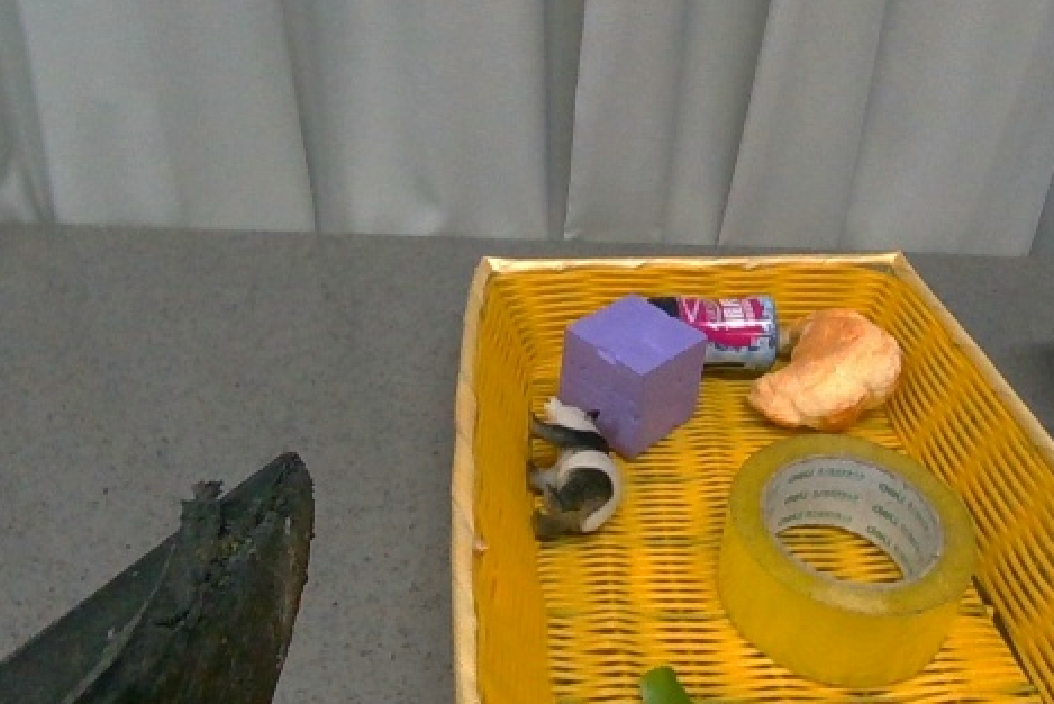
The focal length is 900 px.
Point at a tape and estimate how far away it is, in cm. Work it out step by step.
Position in the image: (859, 635)
Edges: (730, 518), (956, 605)
Span in pixels = √((956 − 730)² + (605 − 518)²) = 242 px
Real span ≈ 9.9 cm
Distance = focal length × real span / span in pixels = 900 × 9.9 / 242 = 36.8 cm
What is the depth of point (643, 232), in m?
0.72
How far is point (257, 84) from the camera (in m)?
0.64
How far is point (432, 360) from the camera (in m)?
0.57
